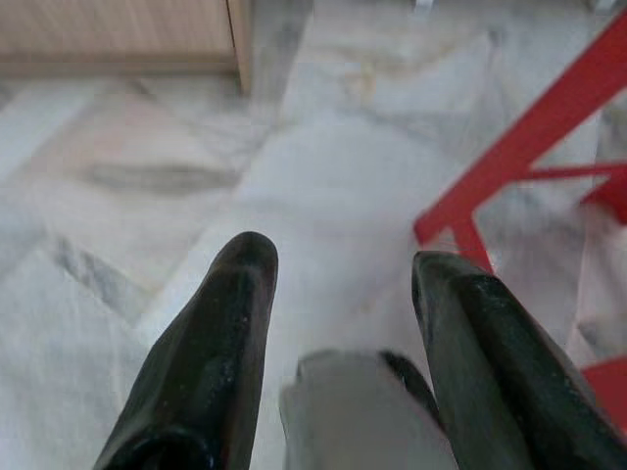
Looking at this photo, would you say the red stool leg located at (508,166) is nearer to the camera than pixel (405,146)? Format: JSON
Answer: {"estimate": true}
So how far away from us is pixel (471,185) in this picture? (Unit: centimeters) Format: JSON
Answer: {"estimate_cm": 46.7}
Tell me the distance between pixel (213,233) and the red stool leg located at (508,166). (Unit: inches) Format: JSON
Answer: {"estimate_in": 16.2}
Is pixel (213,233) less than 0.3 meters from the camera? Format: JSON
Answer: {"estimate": false}
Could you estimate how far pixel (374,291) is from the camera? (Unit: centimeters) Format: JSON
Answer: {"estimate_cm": 57.3}
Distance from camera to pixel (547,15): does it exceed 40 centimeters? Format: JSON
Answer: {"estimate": true}
